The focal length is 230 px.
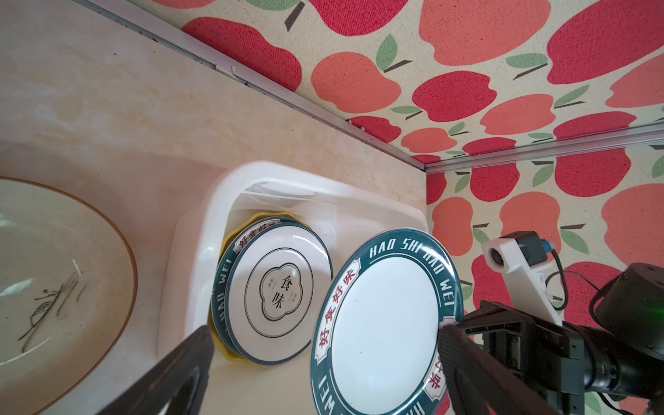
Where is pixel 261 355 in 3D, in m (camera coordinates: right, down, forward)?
(-0.085, 0.185, 0.302)

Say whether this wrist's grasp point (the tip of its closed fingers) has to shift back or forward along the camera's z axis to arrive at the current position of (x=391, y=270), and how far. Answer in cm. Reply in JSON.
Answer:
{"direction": "forward", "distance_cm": 11.4}

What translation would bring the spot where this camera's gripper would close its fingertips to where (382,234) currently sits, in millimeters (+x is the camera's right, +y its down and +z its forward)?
(45, -26, 98)

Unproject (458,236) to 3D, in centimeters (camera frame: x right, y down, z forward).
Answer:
(44.3, 10.5, 78.4)

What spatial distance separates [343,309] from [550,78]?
524 millimetres

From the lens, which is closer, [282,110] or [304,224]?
[304,224]

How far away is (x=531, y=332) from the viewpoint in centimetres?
21.3

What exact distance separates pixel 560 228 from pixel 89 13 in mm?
971

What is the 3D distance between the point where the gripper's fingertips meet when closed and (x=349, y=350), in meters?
0.108

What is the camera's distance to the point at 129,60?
25.4cm

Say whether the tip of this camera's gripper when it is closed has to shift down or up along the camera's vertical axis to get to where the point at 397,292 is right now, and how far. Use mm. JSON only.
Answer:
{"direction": "down", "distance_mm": 26}

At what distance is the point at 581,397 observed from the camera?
18.0cm

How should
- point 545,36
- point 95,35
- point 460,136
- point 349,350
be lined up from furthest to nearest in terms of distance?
point 460,136 → point 545,36 → point 95,35 → point 349,350

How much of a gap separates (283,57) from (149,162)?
0.775 ft

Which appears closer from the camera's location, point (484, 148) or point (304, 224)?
point (304, 224)

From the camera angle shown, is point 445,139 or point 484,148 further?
point 484,148

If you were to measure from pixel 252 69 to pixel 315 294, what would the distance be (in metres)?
0.358

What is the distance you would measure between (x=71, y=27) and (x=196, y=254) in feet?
0.889

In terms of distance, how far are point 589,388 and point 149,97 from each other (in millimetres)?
502

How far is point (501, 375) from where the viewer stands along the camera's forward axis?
6.7cm

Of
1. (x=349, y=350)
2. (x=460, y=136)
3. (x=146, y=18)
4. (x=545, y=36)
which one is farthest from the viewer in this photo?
(x=460, y=136)

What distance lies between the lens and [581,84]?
1.377ft

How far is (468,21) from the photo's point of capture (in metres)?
0.302

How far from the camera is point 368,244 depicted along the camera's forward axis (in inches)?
7.27

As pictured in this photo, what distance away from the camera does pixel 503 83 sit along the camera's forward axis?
16.50 inches

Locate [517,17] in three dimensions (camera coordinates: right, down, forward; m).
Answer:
(0.241, -0.222, 0.294)

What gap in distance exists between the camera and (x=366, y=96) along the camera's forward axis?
18.09 inches
